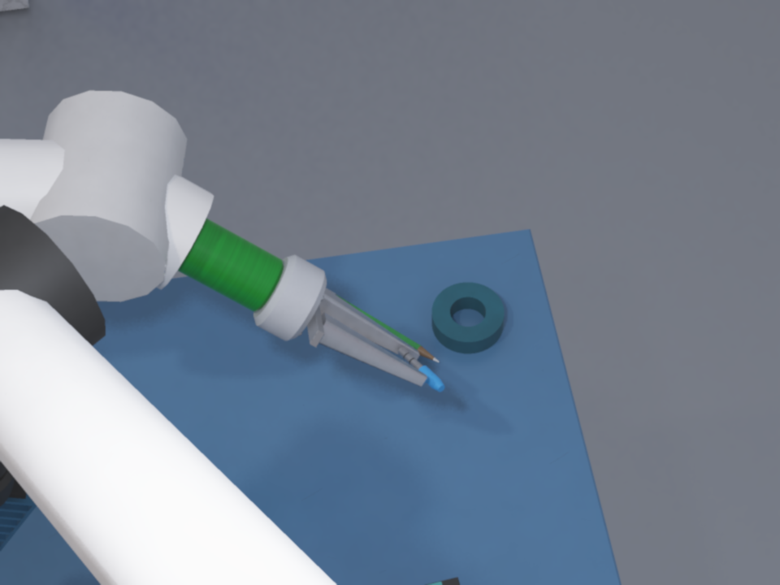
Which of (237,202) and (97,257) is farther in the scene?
(237,202)

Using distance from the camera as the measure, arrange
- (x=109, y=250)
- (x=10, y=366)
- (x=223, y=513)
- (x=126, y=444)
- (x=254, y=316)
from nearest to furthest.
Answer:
(x=223, y=513), (x=126, y=444), (x=10, y=366), (x=109, y=250), (x=254, y=316)

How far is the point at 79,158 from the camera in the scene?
1.18 metres

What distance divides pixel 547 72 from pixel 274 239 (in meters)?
0.58

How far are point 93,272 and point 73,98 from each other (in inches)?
5.23

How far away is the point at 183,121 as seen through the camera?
279.1 cm

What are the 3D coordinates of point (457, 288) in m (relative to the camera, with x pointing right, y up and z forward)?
(0.061, 0.003, 1.456)

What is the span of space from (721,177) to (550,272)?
0.35 metres

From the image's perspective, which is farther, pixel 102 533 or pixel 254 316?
pixel 254 316

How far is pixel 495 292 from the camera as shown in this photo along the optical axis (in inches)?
57.18

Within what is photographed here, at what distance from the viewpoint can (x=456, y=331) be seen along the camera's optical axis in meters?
1.43

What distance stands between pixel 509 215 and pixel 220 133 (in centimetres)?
52.0

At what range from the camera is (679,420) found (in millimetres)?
2429

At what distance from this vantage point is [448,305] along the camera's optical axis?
1.45 meters

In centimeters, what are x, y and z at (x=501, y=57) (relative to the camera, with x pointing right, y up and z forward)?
(19.7, 41.5, 285.9)

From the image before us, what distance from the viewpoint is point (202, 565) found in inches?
27.16

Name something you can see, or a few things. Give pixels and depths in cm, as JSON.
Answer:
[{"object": "plug", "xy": [424, 370], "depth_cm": 128.3}]

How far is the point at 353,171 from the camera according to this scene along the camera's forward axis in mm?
2718
